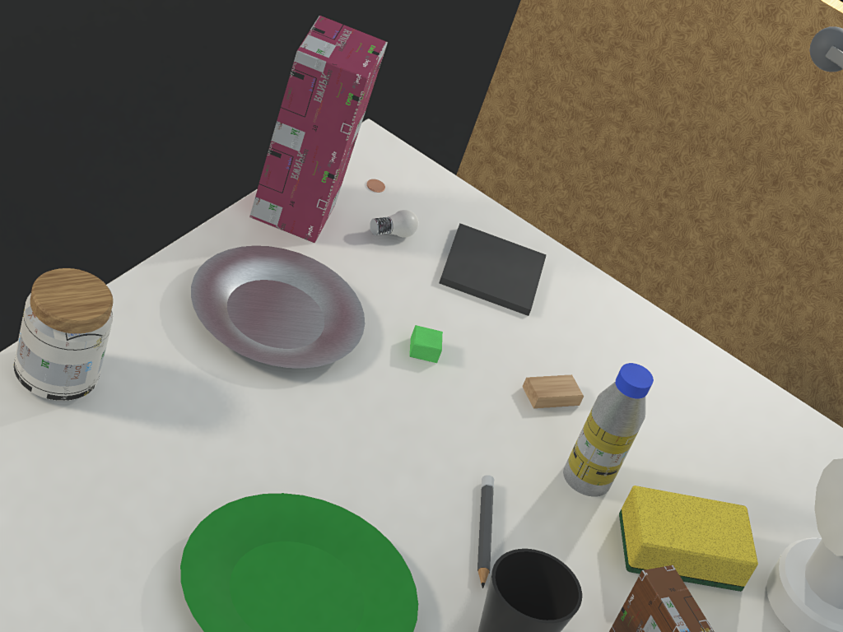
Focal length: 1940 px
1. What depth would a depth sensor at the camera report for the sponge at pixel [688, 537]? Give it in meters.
~1.66 m
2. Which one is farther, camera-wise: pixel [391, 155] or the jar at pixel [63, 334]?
pixel [391, 155]
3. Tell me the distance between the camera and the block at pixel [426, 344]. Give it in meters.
~1.78 m
